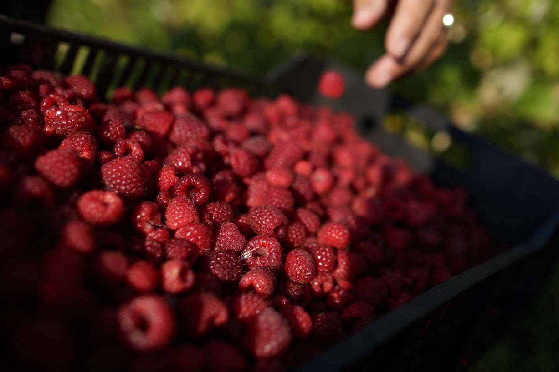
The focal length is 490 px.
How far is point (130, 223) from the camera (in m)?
0.222
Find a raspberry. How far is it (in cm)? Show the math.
Position in the image: (146, 323)
Endpoints: (122, 306), (171, 340)
Size in the image = √((171 − 122)² + (340 − 306)²) = 60 px
Actual size ≈ 2.1 cm
Distance = focal length × actual size / size in the image = 490 × 2.1 / 60 = 17.1 cm
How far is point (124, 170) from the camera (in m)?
0.221
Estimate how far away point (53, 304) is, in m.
0.162
